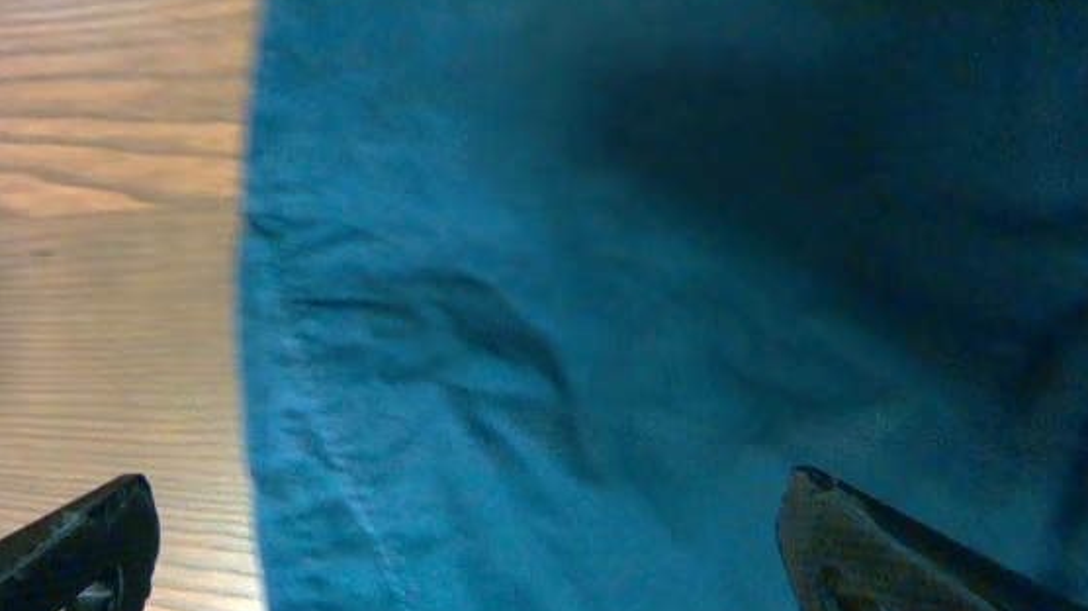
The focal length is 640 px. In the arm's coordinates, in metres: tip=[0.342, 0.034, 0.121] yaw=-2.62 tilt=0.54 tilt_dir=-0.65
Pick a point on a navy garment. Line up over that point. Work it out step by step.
Navy garment: pixel (670, 235)
Spot straight below the gripper: (549, 417)
Offset right in the image ≈ 0.041 m
Offset up in the image ≈ 0.063 m
Image right, in the arm's axes = (cos(yaw), sin(yaw)) = (cos(-2.62), sin(-2.62)) = (-0.867, -0.498)
Image up, in the arm's axes = (-sin(yaw), cos(yaw)) = (0.498, -0.867)
Move = offset right * image right + offset up * image up = 0.041 * (-0.867, -0.498) + 0.063 * (0.498, -0.867) = (-0.004, -0.075) m
New position = tip + move = (0.342, 0.034) + (-0.004, -0.075) = (0.338, -0.041) m
Distance to move = sqrt((-0.004)^2 + (-0.075)^2) = 0.075 m
Lined up before the move (within 0.02 m)? 0.075 >= 0.02, so no
